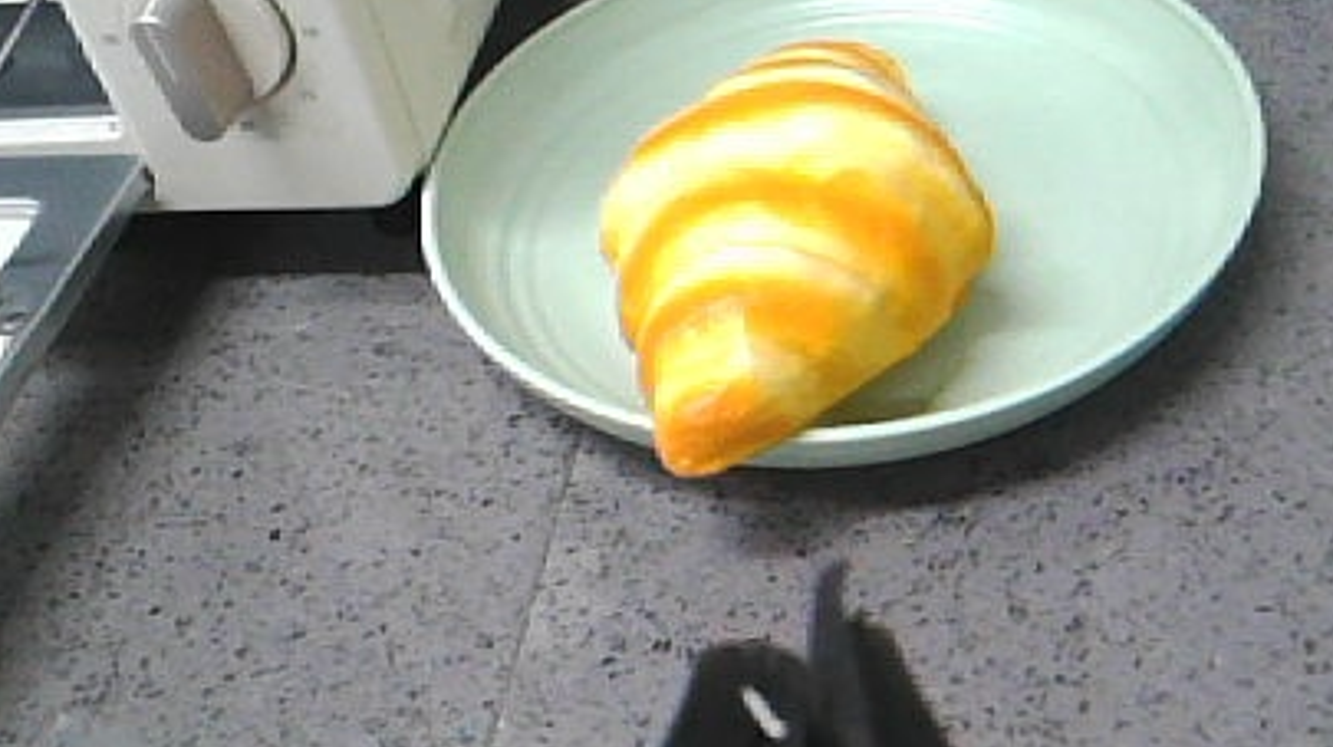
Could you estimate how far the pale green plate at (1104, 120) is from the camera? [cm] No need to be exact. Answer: 41 centimeters or so.
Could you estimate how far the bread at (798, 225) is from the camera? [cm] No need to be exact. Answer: 31 centimeters or so.
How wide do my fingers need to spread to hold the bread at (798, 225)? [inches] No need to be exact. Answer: Roughly 3 inches.
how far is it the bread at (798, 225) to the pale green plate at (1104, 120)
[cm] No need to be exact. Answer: approx 13 centimeters
